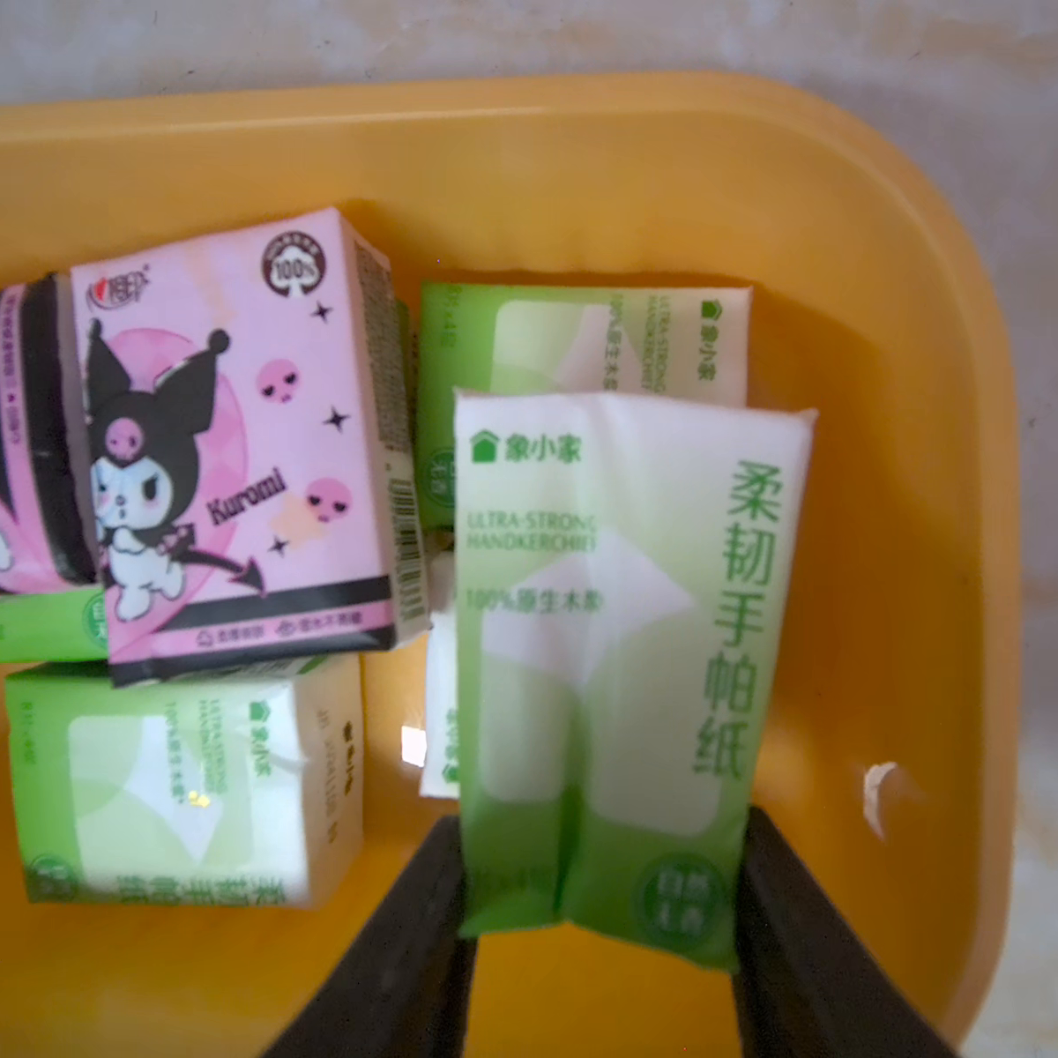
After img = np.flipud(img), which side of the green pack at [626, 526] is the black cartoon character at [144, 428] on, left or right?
left
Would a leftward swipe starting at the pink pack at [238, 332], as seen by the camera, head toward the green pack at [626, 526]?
no
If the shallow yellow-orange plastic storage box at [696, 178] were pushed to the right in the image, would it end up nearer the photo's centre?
no
